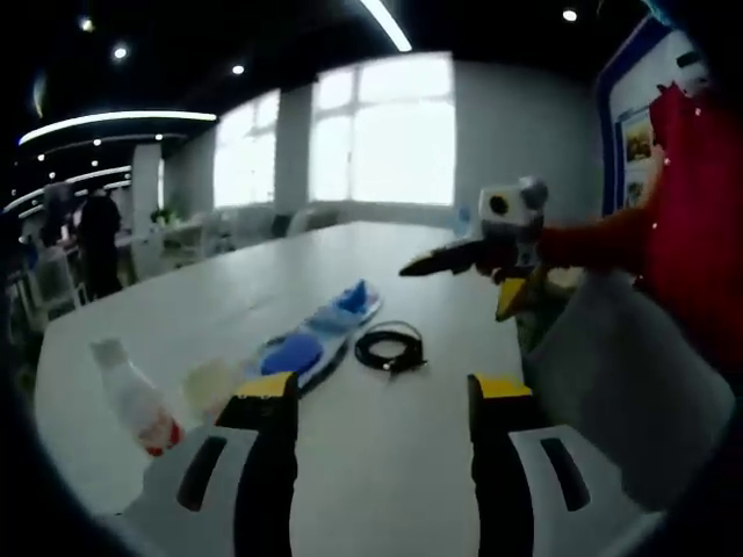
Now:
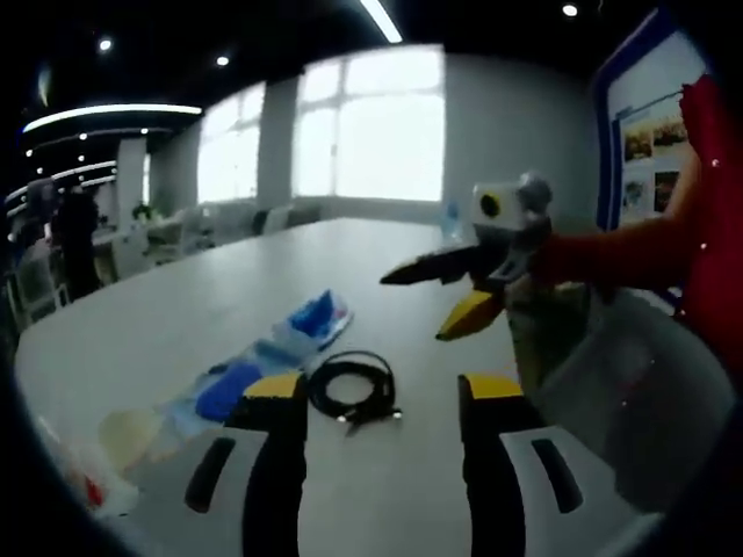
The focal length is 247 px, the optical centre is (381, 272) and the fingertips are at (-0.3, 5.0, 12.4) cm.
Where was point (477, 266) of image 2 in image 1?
[487, 258]
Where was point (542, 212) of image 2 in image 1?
[539, 210]
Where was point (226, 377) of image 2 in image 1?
[286, 346]
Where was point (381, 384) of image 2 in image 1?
[412, 346]
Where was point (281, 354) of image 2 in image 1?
[330, 328]
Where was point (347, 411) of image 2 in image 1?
[389, 361]
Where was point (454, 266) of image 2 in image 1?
[466, 257]
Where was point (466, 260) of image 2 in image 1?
[476, 253]
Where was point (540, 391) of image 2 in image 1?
[533, 354]
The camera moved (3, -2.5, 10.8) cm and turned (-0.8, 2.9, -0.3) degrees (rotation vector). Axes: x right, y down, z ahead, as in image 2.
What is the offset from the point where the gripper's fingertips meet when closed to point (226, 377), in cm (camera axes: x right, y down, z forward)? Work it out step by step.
Match in image 1: (286, 346)
Lens distortion: too large to triangulate
Depth: about 26.2 cm
Right of the camera: about -20.8 cm
Down from the camera: about 14.2 cm
Offset = (right, down, depth) - fingertips = (-20.8, 14.2, 26.2) - (-0.3, 5.0, 12.4) = (-20.5, 9.2, 13.8) cm
Would closing now pinch that exact spot? no
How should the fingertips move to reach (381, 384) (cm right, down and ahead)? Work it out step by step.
Match in image 1: (412, 346)
Lens distortion: too large to triangulate
Depth: about 28.8 cm
Right of the camera: about 0.0 cm
Down from the camera: about 14.1 cm
Offset = (right, down, depth) - fingertips = (0.0, 14.1, 28.8) - (-0.3, 5.0, 12.4) = (0.3, 9.1, 16.4) cm
Would closing now pinch that exact spot? no
